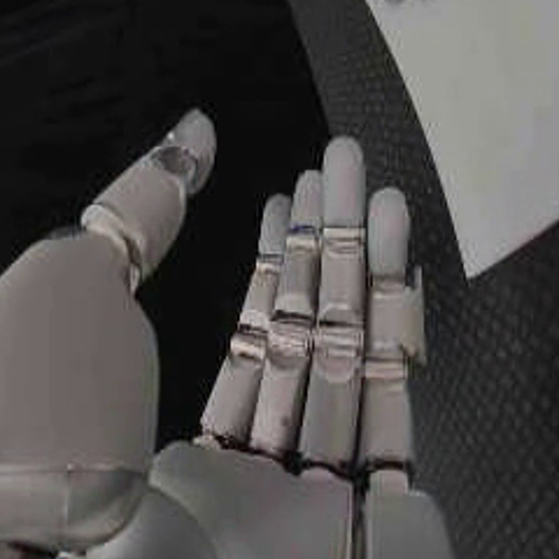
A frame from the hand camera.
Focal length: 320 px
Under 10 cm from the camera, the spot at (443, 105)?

no

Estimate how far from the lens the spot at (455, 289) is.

The camera is 19.5 cm from the spot at (455, 289).

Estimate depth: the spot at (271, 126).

Estimated at 81.7 cm.

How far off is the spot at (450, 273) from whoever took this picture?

The depth is 19.9 cm.

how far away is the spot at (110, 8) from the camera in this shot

The camera is 90.3 cm from the spot at (110, 8).

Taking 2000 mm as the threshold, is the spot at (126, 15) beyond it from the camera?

no

